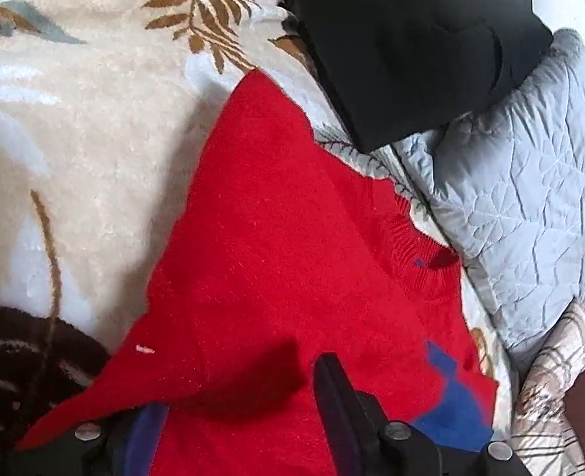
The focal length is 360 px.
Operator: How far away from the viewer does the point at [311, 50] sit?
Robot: 31.8 cm
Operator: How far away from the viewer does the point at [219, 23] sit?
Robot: 22.5 cm
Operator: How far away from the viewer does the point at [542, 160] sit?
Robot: 36.2 cm
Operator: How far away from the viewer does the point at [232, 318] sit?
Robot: 11.4 cm
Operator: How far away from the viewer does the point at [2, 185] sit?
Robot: 8.2 cm
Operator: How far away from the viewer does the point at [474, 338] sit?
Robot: 40.7 cm
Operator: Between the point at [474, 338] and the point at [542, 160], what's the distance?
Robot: 23.9 cm
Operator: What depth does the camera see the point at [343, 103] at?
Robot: 30.6 cm
